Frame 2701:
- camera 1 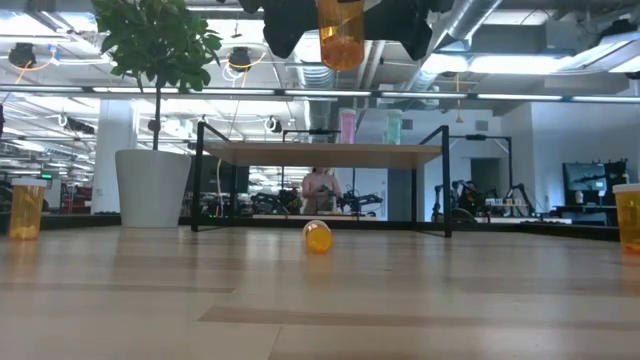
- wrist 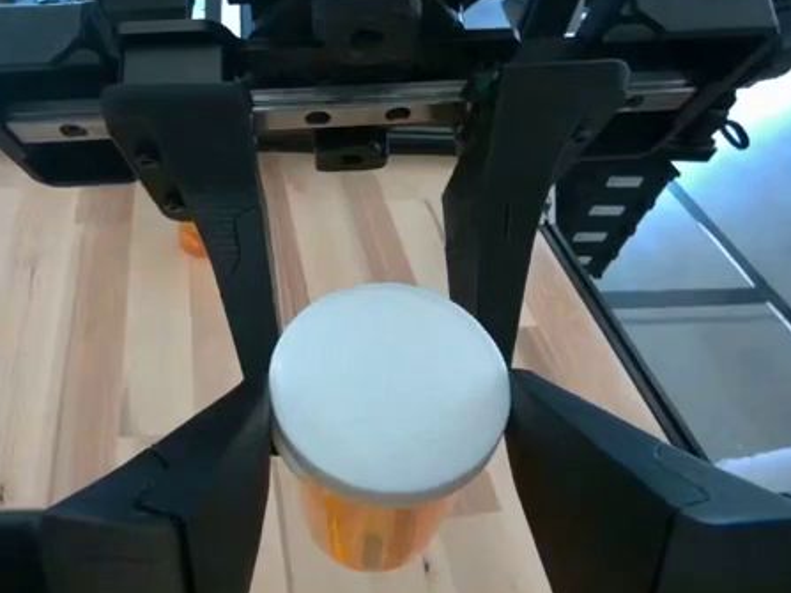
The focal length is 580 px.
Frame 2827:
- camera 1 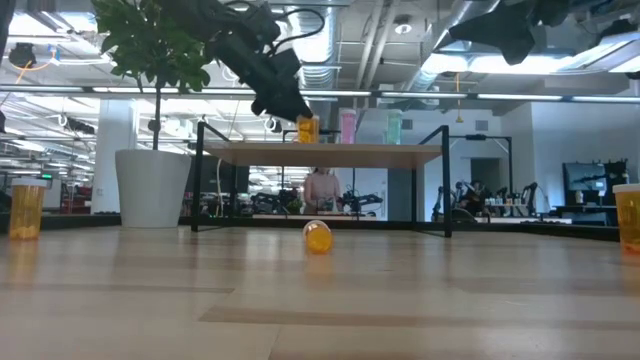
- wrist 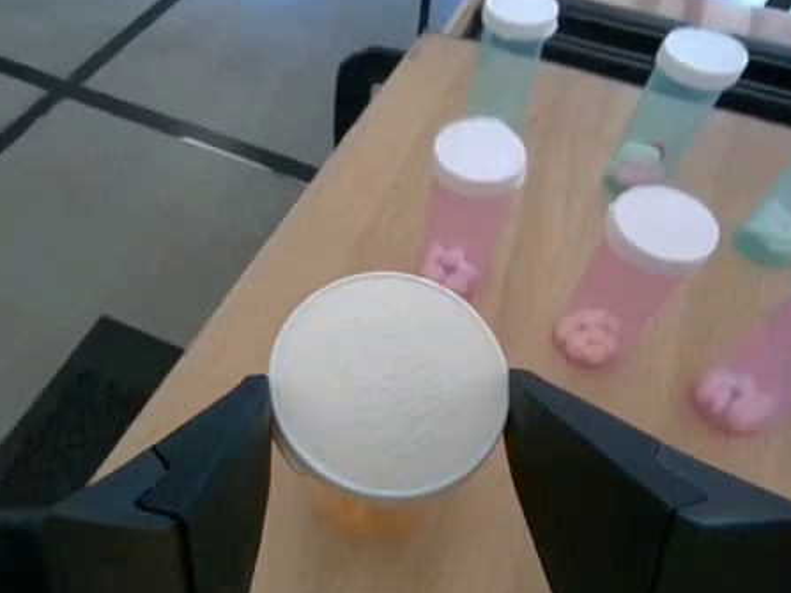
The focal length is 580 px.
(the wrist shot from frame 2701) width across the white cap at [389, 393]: 4 centimetres.
